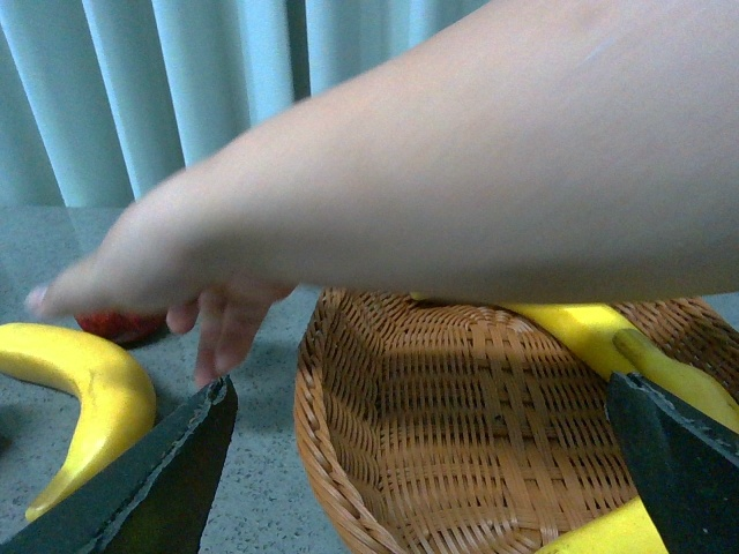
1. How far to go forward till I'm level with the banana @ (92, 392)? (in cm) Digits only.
12.6
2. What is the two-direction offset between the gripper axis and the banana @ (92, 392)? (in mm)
left: 174, down: 124
